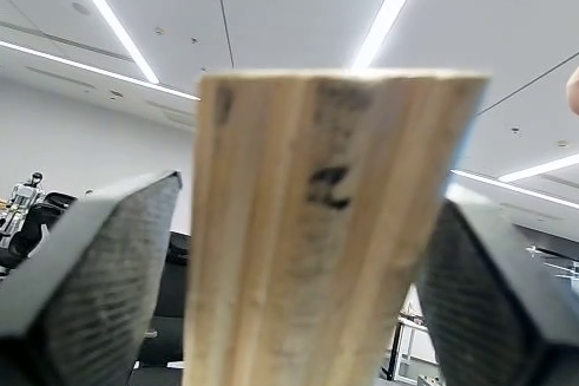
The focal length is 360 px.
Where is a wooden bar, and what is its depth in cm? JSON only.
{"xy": [322, 167], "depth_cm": 6.1}
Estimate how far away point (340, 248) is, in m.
0.068
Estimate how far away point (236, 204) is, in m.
0.072
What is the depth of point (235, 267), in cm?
7.9
